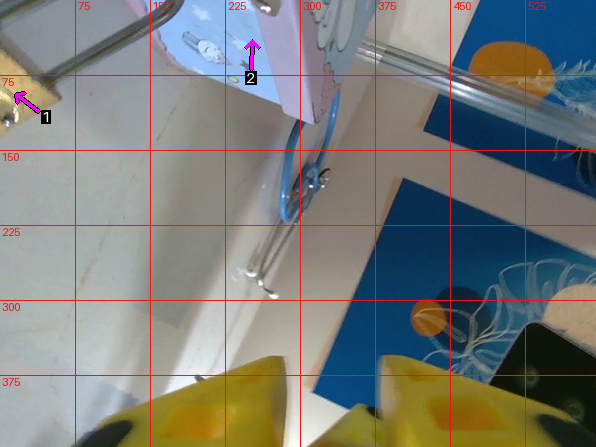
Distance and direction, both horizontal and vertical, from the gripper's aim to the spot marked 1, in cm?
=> left by 8.1 and up by 5.8
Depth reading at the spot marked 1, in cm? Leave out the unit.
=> 10.2
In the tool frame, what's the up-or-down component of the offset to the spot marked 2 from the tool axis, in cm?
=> up by 6.9
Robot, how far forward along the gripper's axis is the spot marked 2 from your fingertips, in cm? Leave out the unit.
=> 8.0
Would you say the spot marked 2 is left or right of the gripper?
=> left
